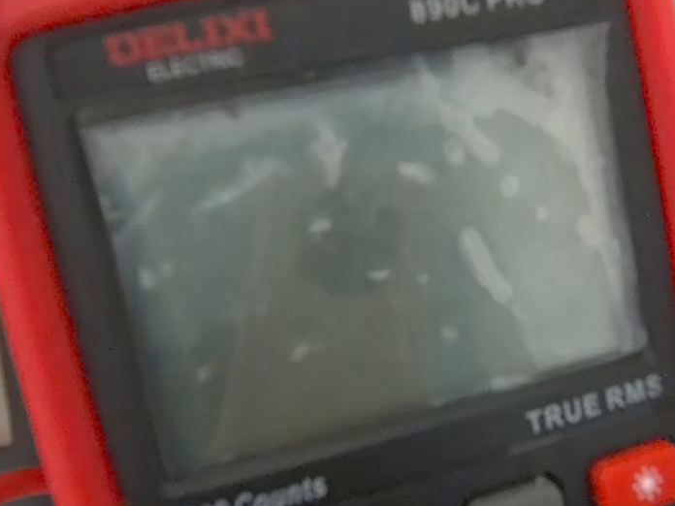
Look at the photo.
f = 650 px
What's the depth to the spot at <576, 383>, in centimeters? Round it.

approximately 7 centimeters

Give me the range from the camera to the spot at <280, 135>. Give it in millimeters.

approximately 68 millimeters

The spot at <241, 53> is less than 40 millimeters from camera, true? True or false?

false

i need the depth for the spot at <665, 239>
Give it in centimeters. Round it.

approximately 7 centimeters

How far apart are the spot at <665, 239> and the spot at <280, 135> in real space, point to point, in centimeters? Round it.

approximately 4 centimeters

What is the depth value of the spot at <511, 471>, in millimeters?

approximately 68 millimeters

